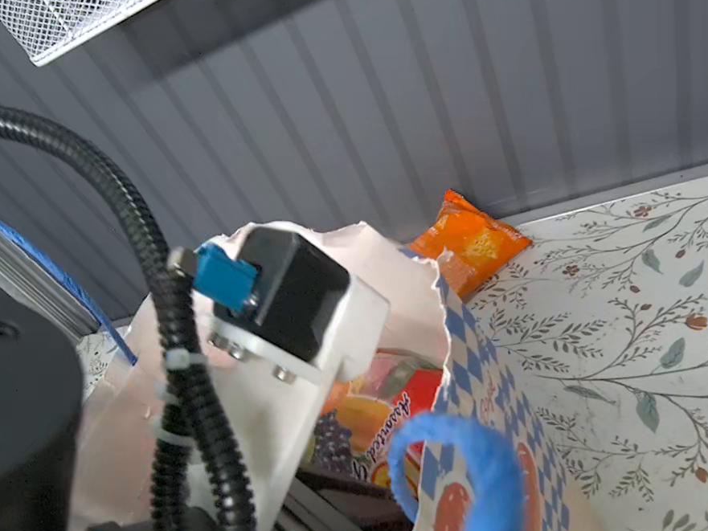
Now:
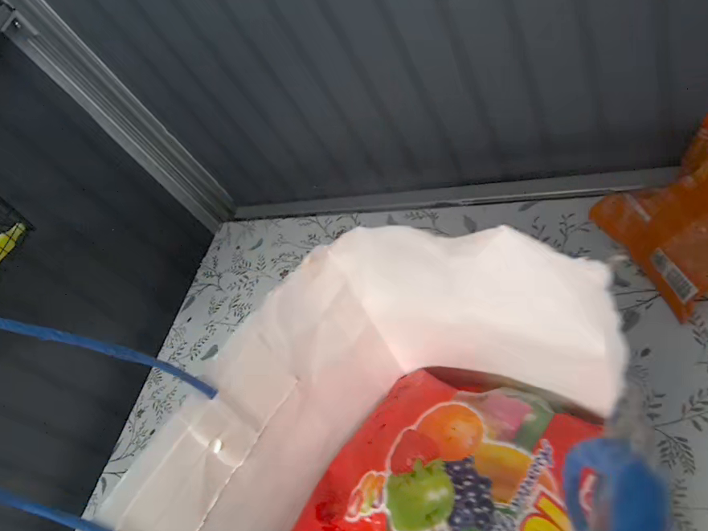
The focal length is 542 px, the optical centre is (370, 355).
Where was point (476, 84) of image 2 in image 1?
[279, 185]
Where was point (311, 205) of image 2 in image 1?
hidden
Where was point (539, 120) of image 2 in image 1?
[334, 209]
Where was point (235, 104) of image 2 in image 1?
[87, 222]
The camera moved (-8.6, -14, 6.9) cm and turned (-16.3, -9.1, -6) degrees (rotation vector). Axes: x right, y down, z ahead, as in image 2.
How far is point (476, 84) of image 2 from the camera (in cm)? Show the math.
In image 1: (279, 185)
Lens distortion: small, but non-square pixels can throw off triangulation
Depth by eye ≈ 53.9 cm
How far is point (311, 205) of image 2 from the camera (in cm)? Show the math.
In image 1: hidden, so can't triangulate
Depth by eye ≈ 78.5 cm
